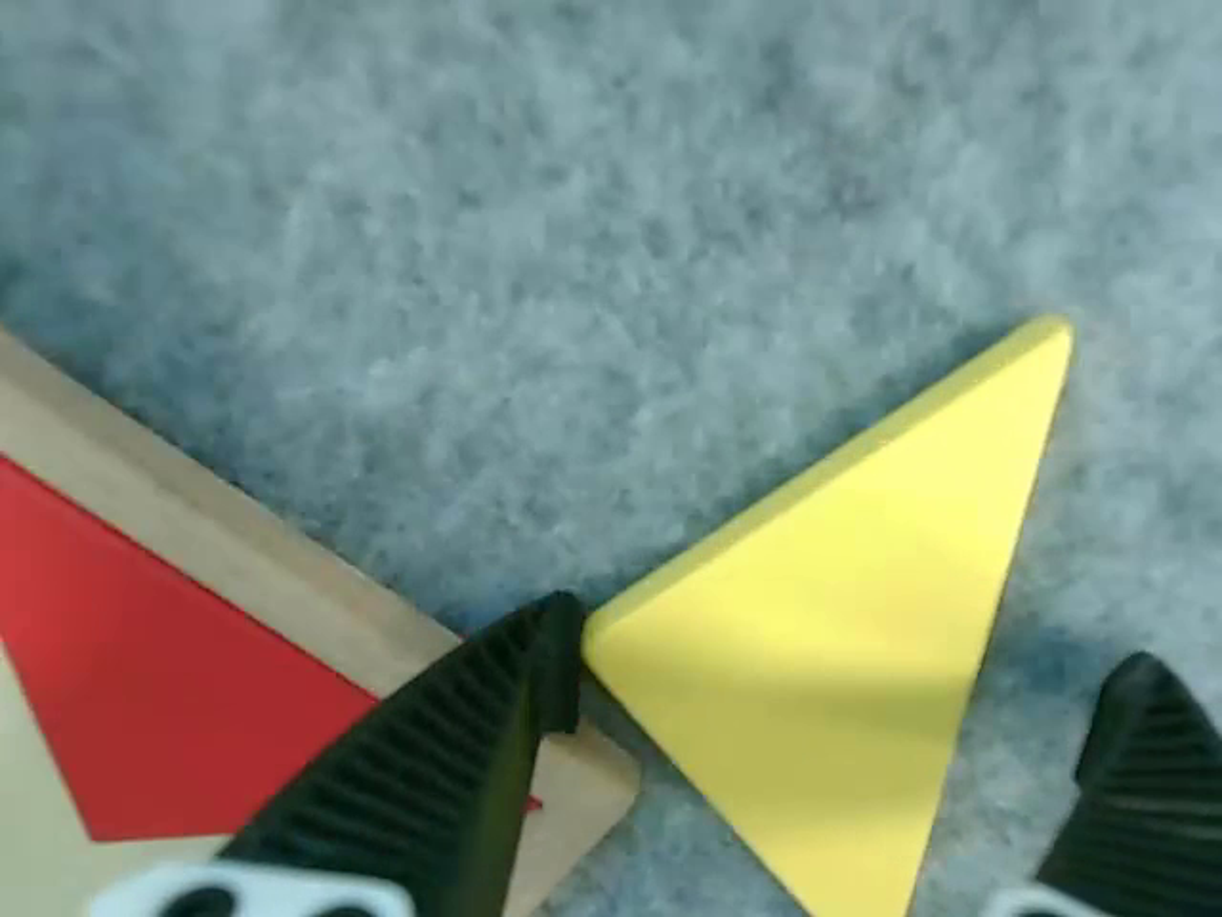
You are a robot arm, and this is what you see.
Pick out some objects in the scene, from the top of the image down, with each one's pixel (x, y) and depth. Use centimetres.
wooden puzzle board: [100, 463], 10.6 cm
yellow triangle block: [812, 663], 10.5 cm
red triangle block: [161, 707], 11.6 cm

